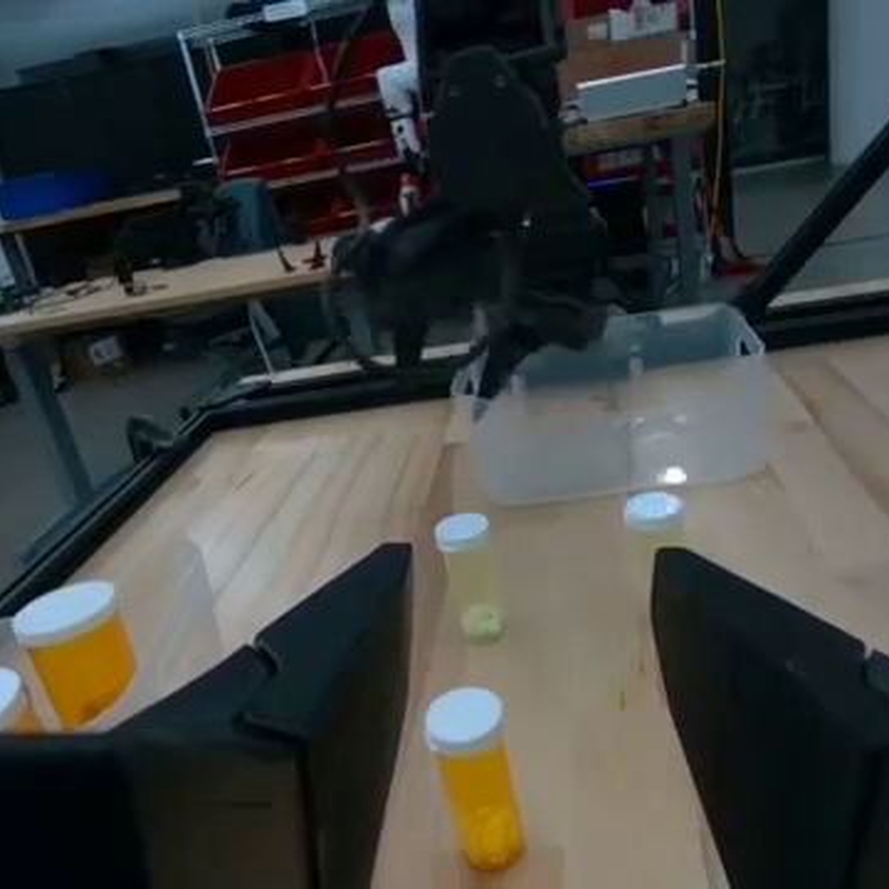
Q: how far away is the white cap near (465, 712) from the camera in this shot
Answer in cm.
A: 26.8 centimetres
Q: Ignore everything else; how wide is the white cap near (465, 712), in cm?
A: 2.5 centimetres
